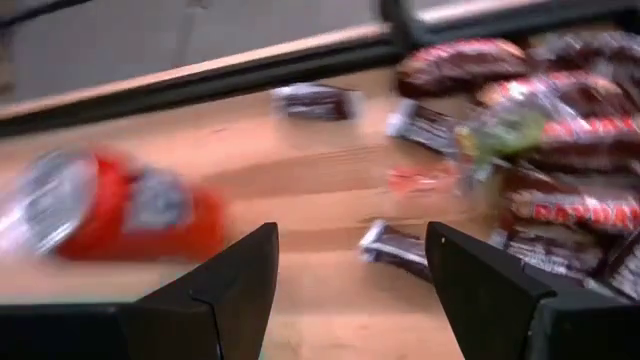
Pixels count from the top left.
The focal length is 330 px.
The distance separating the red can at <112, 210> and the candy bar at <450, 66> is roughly twenty-two centimetres.
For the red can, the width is six centimetres.
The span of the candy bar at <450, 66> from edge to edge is four centimetres.
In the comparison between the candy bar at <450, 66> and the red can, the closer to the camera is the red can.
